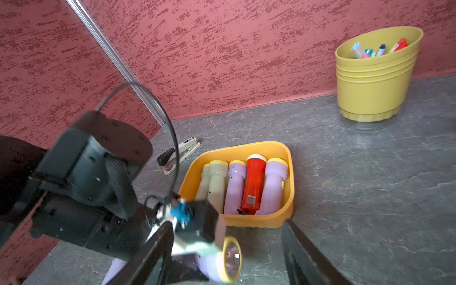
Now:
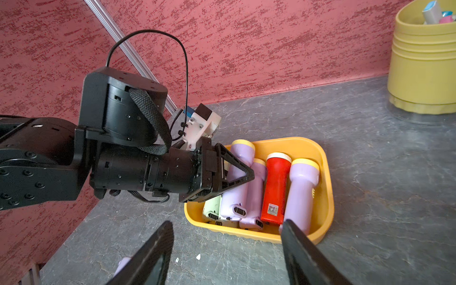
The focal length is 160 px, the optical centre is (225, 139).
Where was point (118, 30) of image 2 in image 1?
[113, 49]
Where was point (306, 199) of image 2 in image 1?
[277, 190]
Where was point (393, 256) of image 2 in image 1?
[339, 227]
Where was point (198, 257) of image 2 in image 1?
hidden
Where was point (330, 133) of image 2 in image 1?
[298, 138]
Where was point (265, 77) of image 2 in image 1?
[247, 92]
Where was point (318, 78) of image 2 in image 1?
[290, 94]
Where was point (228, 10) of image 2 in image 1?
[214, 37]
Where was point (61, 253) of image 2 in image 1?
[46, 264]
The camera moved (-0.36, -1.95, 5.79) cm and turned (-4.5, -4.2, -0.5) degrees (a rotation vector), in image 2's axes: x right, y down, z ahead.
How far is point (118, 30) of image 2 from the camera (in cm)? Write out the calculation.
Same point in image 1: (113, 49)
Lens distortion: small, but non-square pixels can throw off triangulation
Depth ≈ 66.3 cm
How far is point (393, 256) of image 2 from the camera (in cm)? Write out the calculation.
Same point in image 1: (339, 227)
Lens distortion: small, but non-square pixels can throw off triangulation
Depth ≈ 19.1 cm
